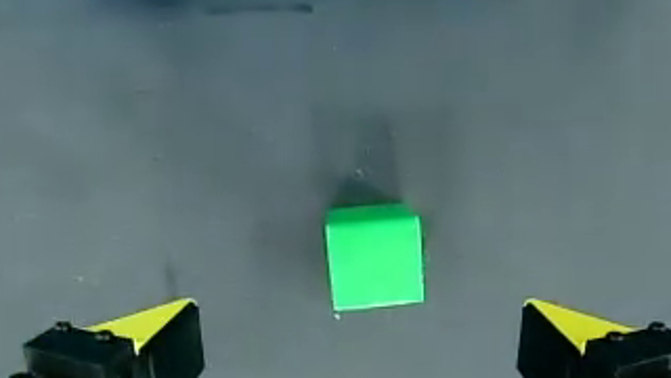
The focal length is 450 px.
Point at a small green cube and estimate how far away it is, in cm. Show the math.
Position in the image: (374, 240)
Opposite edges: (327, 261), (419, 251)
Apparent size = sqrt((419 - 327)^2 + (261 - 251)^2) = 93 px
Actual size: about 2.8 cm
Distance from the camera = focal length * actual size / apparent size = 450 * 2.8 / 93 = 13.5 cm
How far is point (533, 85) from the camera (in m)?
0.162
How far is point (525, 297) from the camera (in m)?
0.167
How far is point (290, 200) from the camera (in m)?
0.159
